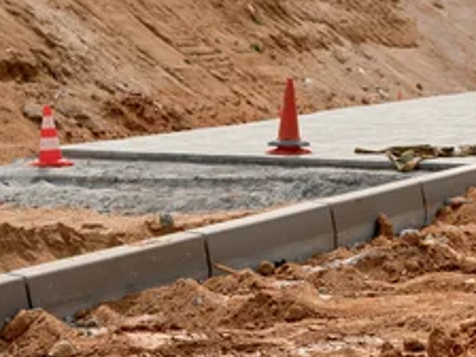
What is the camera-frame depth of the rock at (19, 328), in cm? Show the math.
Edge pixels: (1, 339), (36, 310)
Real size parallel to the image plane ≈ 21.0 cm
Size in the image = √((36 − 1)² + (339 − 310)²) = 45 px
Focal length ≈ 1210 px
Depth = focal length × real size / size in the image = 1210 × 21.0 / 45 = 564.7 cm
